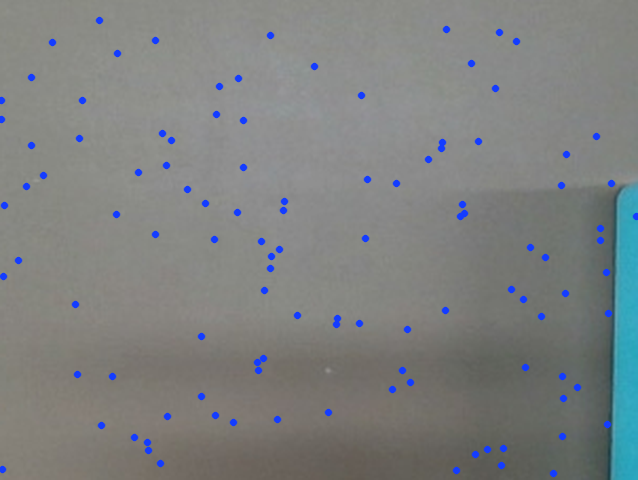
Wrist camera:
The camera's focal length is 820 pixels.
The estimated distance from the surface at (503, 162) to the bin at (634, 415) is 18.6 centimetres.
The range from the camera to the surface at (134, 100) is 55.2 centimetres.
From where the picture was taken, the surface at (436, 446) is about 56.7 centimetres away.
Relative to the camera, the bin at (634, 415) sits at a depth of 52.3 centimetres.
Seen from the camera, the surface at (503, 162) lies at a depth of 56.2 centimetres.
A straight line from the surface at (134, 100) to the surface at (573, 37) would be 29.7 centimetres long.
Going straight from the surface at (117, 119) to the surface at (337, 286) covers 18.7 centimetres.
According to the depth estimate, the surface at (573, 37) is 56.0 centimetres from the camera.
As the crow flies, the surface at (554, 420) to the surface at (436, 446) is 8.4 centimetres.
